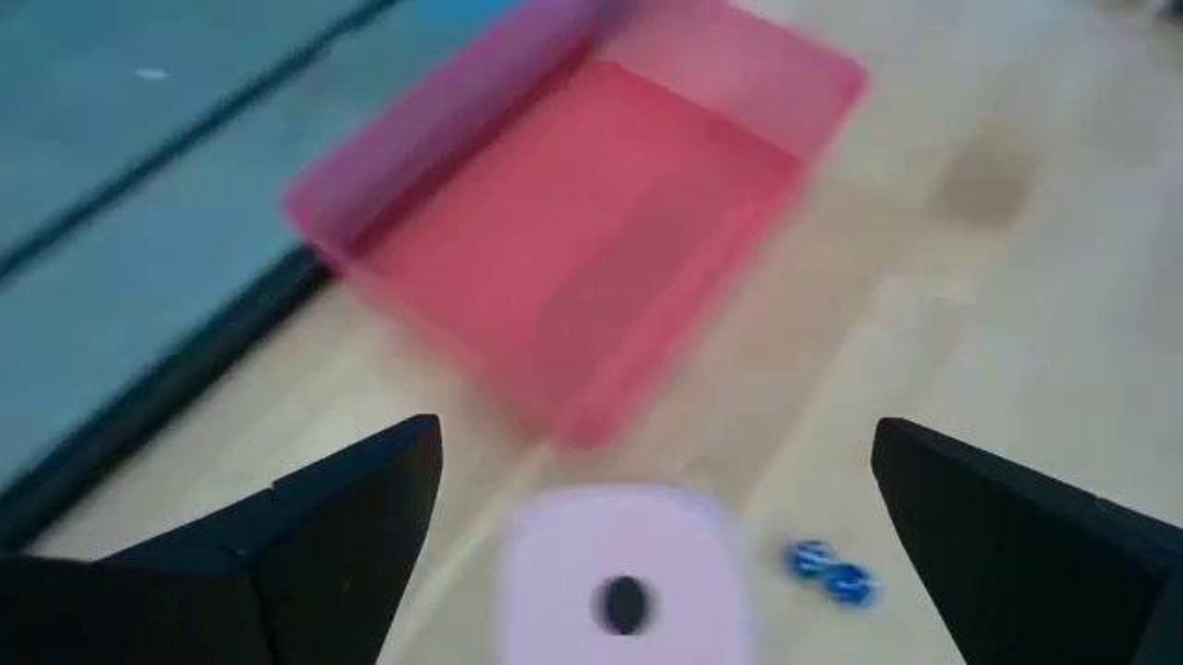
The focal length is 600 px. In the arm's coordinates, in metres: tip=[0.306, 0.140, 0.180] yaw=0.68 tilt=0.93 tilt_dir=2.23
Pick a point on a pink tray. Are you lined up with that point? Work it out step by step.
Pink tray: at (548, 204)
Going straight down, the gripper lands at: (622, 555)
Error right in the picture ≈ -0.034 m
Error up in the picture ≈ 0.212 m
Picture right, in the arm's axes = (cos(yaw), sin(yaw)) = (cos(0.68), sin(0.68)) = (0.778, 0.629)
Picture up, in the arm's axes = (-sin(yaw), cos(yaw)) = (-0.629, 0.778)
Move = error right × picture right + error up × picture up = -0.034 × (0.778, 0.629) + 0.212 × (-0.629, 0.778) = (-0.160, 0.144) m
New position = tip + move = (0.306, 0.140) + (-0.160, 0.144) = (0.146, 0.284) m
Distance to move = √((-0.160)² + 0.144²) = 0.215 m
Lined up (within 0.02 m)? 0.215 ≥ 0.02, so no
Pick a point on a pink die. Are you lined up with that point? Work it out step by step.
Pink die: at (621, 575)
Going straight down, the gripper lands at: (622, 555)
Error right in the picture ≈ 0.001 m
Error up in the picture ≈ -0.006 m
Picture right, in the arm's axes = (cos(yaw), sin(yaw)) = (cos(0.68), sin(0.68)) = (0.778, 0.629)
Picture up, in the arm's axes = (-sin(yaw), cos(yaw)) = (-0.629, 0.778)
Move = error right × picture right + error up × picture up = 0.001 × (0.778, 0.629) + (-0.006) × (-0.629, 0.778) = (0.005, -0.004) m
New position = tip + move = (0.306, 0.140) + (0.005, -0.004) = (0.311, 0.136) m
Distance to move = √(0.005² + (-0.004)²) = 0.006 m
Lined up (within 0.02 m)? 0.006 < 0.02, so yes
